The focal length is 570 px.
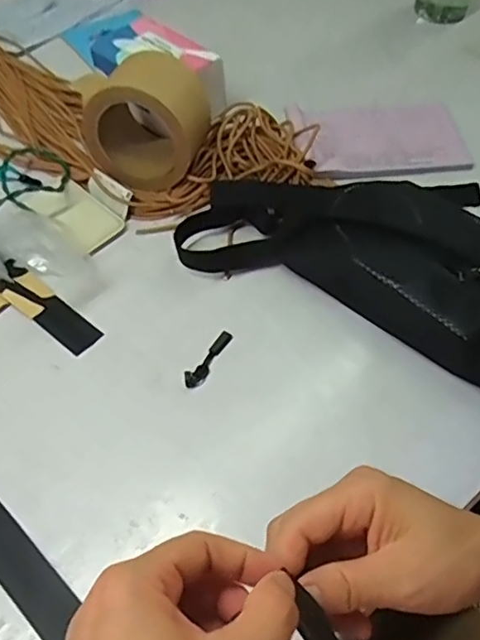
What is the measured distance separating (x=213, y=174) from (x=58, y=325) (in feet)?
0.70

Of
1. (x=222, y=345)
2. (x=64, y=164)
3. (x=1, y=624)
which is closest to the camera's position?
(x=1, y=624)

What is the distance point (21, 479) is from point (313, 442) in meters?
0.22

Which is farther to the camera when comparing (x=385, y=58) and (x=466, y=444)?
(x=385, y=58)

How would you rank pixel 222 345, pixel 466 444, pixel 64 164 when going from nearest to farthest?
pixel 466 444 → pixel 222 345 → pixel 64 164

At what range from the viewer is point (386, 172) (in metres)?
0.62

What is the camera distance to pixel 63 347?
0.50m

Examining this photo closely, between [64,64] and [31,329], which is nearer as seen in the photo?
[31,329]

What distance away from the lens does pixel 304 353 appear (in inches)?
19.25

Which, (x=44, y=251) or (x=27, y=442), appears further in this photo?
(x=44, y=251)

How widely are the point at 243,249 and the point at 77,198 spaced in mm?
183

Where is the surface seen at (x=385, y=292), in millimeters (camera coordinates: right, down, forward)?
(123, -20, 474)

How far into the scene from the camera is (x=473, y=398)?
45.4 cm

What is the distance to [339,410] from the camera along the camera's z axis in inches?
18.27

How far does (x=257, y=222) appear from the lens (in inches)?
22.09

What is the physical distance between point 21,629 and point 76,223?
0.36 meters

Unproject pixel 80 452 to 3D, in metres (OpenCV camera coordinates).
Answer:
(-0.121, 0.105, 0.445)

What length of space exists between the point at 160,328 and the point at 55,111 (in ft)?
1.06

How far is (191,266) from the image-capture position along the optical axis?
53.8 centimetres

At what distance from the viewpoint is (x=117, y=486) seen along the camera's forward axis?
1.398ft

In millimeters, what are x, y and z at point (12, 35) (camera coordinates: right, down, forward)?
(-283, -355, 779)

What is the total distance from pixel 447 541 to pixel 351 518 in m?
0.05

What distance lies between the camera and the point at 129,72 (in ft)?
1.84
